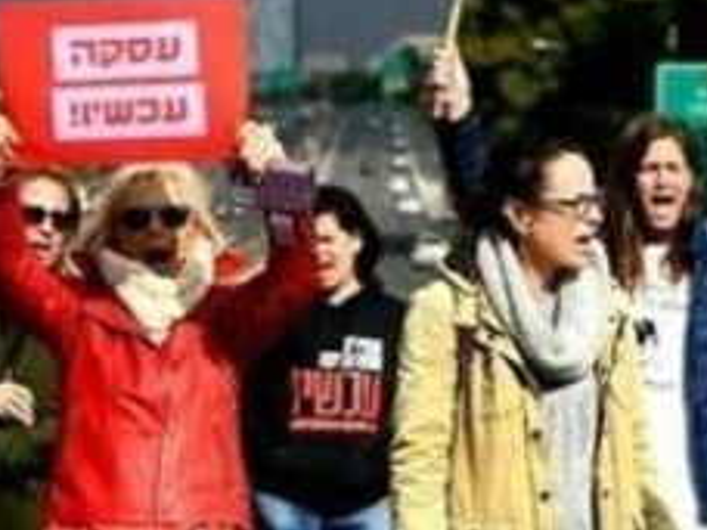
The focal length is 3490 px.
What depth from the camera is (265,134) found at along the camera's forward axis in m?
7.21

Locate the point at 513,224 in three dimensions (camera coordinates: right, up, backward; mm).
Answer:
(341, 86, -7467)

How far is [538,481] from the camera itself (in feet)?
24.6

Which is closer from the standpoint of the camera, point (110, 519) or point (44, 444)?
point (110, 519)

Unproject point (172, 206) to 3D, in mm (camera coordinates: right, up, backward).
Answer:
(-367, 119, -7079)

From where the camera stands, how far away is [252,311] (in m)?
7.07

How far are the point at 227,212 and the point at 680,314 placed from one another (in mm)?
1342

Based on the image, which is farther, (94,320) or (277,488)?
(277,488)

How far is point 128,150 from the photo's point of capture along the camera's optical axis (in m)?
7.10

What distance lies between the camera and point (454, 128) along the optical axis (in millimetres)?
7586

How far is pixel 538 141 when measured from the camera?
24.4ft

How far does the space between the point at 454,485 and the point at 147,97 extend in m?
1.08

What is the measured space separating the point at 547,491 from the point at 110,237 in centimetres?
113

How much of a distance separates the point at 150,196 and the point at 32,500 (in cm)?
169

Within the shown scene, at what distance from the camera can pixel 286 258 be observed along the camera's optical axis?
7060mm

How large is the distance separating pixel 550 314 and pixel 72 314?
105cm

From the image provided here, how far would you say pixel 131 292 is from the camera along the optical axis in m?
7.06

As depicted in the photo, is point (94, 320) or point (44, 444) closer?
point (94, 320)

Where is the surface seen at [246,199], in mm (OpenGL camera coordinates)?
(-219, 133, -7155)

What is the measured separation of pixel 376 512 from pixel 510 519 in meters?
2.02

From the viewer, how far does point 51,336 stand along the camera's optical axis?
23.6 ft
